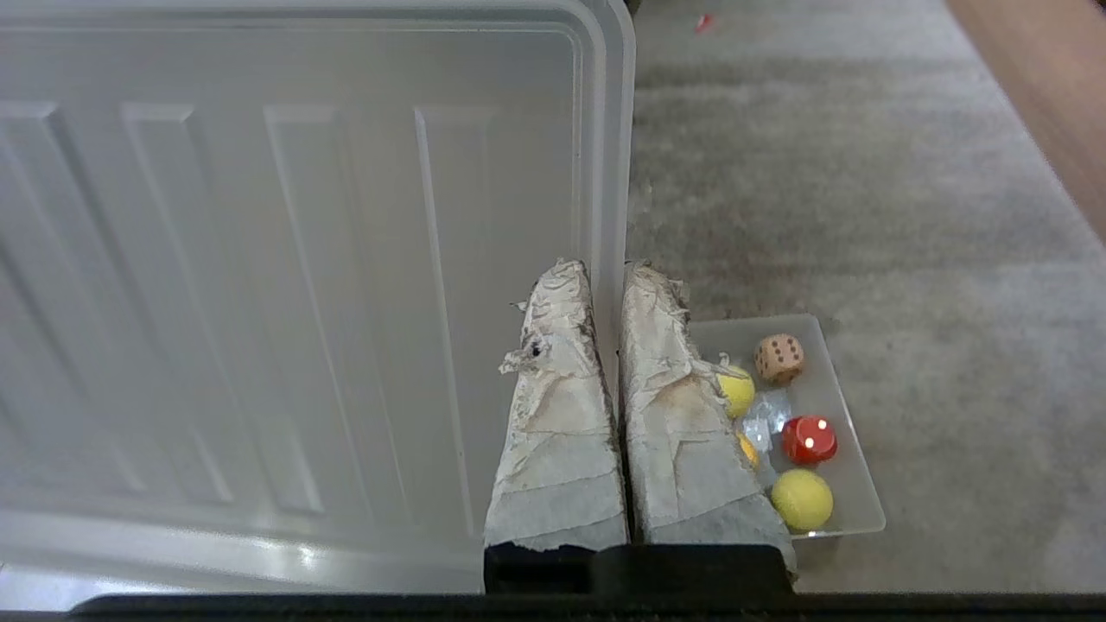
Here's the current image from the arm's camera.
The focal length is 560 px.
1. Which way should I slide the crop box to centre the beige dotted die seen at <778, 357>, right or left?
right
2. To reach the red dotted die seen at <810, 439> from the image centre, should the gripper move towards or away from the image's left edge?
away from
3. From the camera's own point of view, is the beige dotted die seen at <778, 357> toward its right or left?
right
